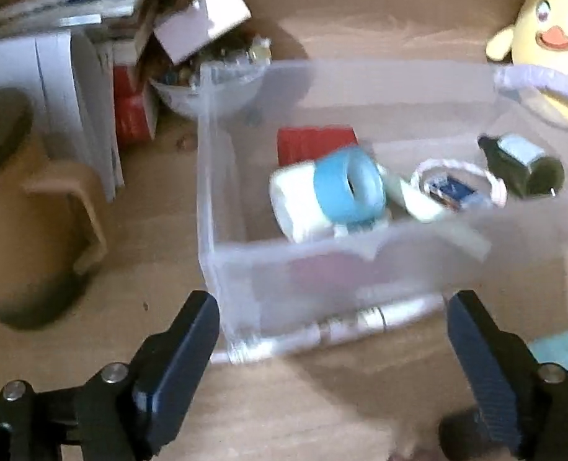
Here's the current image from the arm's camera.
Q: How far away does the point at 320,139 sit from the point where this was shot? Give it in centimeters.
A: 25.9 cm
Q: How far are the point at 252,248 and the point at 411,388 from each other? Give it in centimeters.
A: 11.2 cm
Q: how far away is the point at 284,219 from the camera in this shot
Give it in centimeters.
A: 20.2 cm
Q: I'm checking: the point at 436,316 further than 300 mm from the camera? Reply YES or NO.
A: NO
